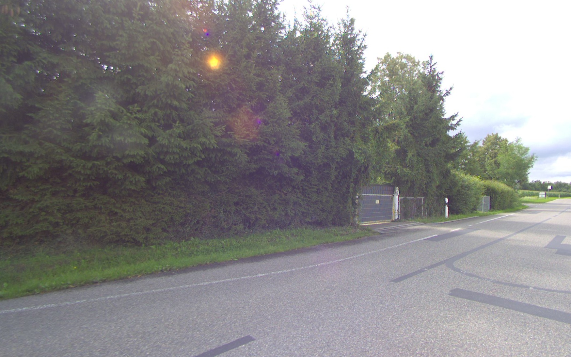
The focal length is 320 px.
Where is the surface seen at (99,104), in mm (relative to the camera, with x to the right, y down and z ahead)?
(-3608, -1376, 6421)

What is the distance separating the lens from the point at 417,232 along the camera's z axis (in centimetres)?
1127

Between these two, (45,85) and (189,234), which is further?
(189,234)

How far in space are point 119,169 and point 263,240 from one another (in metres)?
4.30

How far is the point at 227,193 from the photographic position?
374 inches

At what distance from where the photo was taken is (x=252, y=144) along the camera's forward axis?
915 cm

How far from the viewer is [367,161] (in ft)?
41.3

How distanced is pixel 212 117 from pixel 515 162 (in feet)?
111

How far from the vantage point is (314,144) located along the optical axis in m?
11.4

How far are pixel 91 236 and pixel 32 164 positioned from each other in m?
1.91

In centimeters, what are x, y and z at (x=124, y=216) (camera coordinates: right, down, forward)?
(-372, 84, 757)

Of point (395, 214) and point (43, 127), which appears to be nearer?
point (43, 127)

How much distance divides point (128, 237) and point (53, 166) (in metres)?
2.11

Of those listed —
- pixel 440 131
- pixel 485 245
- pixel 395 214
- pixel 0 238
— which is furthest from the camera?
pixel 440 131

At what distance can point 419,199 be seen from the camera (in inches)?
704

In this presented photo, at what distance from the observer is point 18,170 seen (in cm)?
629

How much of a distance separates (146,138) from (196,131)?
1.17 metres

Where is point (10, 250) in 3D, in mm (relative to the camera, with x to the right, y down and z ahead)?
(-5367, 1353, 6464)

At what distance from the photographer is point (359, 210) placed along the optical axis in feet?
48.5

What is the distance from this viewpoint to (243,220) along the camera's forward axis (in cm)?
1008

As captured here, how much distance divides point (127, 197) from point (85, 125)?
1.78 meters

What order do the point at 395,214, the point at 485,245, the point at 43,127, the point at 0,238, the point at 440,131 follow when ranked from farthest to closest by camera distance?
the point at 440,131 > the point at 395,214 > the point at 485,245 > the point at 0,238 > the point at 43,127

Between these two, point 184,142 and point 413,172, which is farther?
point 413,172
